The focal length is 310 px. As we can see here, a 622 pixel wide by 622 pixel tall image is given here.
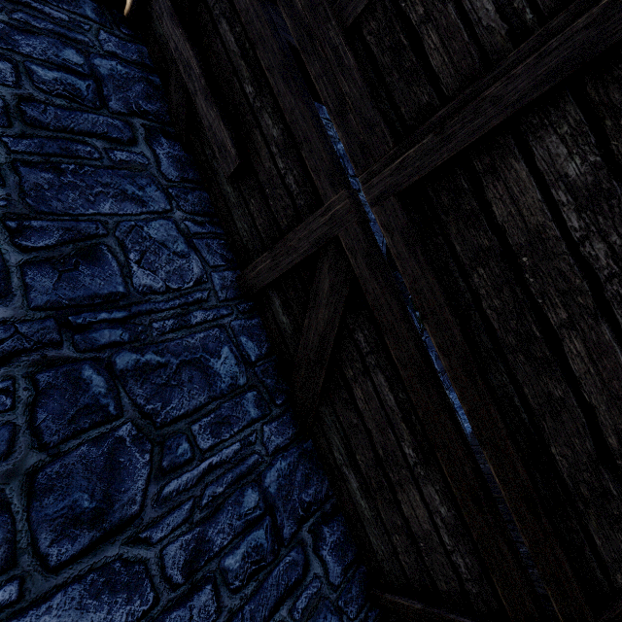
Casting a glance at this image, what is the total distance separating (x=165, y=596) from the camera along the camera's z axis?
68.2 inches

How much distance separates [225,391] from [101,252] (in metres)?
1.31

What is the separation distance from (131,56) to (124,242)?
6.56 feet

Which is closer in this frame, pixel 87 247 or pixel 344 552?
pixel 87 247

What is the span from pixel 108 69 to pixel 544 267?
3.61 m

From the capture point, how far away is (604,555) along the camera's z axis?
155 centimetres

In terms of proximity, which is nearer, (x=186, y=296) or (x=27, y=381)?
(x=27, y=381)

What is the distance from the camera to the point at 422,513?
7.19 feet

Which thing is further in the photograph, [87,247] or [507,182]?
[87,247]

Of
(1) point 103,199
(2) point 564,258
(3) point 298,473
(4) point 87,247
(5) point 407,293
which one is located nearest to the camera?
(2) point 564,258

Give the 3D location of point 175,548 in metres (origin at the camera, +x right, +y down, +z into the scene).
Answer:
(-0.80, 1.40, 1.84)

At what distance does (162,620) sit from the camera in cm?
169

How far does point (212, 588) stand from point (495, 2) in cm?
336

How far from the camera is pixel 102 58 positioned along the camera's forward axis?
2.67 metres

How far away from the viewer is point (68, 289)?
6.31 feet

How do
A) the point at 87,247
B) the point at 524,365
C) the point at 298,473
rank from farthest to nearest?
the point at 298,473 > the point at 87,247 > the point at 524,365

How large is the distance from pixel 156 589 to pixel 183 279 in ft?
6.38

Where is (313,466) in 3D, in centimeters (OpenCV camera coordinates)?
(2, 135, 269)

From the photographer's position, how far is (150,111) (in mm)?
2820

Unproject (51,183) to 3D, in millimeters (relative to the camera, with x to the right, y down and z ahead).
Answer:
(-1719, -848, 2064)

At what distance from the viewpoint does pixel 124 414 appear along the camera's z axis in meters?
1.90

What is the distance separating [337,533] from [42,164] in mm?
3528

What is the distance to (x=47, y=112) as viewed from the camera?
7.22ft
